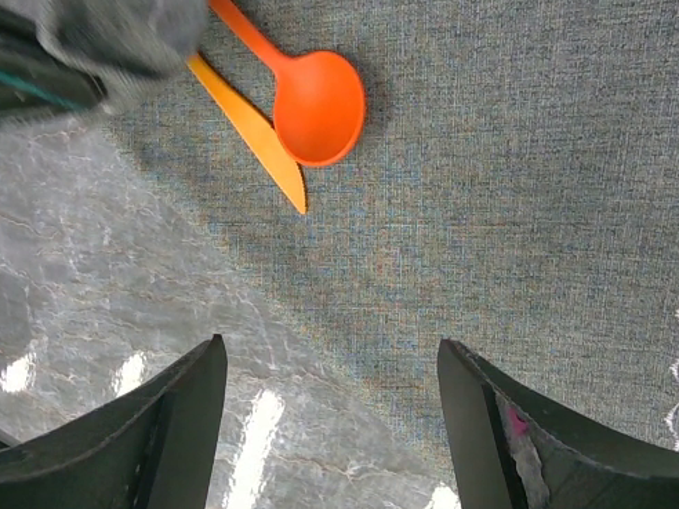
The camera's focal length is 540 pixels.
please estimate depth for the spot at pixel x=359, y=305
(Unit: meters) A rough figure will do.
0.24 m.
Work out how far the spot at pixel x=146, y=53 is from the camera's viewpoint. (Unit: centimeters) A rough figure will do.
16 cm.
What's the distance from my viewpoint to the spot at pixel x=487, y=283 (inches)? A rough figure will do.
8 in.
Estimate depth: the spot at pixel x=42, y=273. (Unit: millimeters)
305 mm.
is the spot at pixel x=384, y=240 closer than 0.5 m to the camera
Yes.
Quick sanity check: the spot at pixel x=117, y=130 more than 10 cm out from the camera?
Yes.
